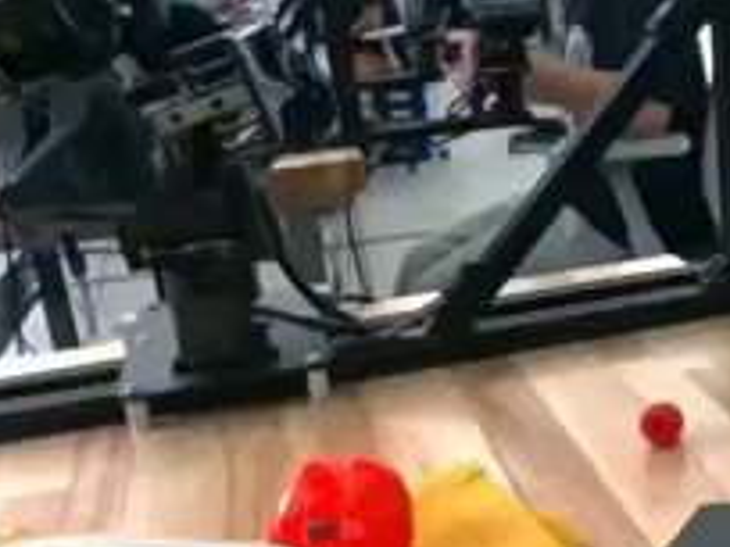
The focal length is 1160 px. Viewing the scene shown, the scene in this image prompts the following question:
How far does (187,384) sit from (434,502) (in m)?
0.26

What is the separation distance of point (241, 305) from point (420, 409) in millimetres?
135

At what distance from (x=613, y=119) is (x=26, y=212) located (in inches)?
14.07

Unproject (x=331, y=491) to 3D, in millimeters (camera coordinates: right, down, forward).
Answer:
(-12, 89, 486)

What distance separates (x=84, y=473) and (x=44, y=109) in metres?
0.20

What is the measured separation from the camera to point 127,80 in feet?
2.12

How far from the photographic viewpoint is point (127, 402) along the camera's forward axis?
757 mm

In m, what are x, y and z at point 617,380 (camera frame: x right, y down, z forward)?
(0.156, 0.066, 0.709)

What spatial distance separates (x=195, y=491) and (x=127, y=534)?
0.05 meters

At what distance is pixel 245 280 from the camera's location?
0.77 meters

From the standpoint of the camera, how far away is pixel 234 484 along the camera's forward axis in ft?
2.12

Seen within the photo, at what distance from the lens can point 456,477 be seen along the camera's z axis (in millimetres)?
551

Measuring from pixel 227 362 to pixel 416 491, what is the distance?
25.2cm

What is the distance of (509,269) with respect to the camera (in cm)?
77.4

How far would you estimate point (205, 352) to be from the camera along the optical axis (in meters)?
0.77

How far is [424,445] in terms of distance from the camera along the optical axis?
65.5 cm

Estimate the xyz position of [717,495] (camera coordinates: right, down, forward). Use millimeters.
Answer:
(166, 105, 530)

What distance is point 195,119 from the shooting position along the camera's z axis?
0.62 m
